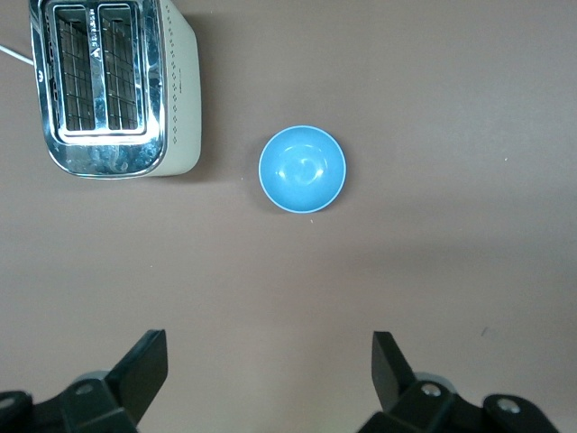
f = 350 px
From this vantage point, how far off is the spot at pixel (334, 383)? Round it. 65 cm.
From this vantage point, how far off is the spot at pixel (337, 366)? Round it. 64 cm.
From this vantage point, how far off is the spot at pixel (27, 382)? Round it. 66 cm.
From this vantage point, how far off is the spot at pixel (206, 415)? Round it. 66 cm.
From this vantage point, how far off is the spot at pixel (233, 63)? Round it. 58 cm.
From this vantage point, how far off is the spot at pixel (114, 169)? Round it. 43 cm.
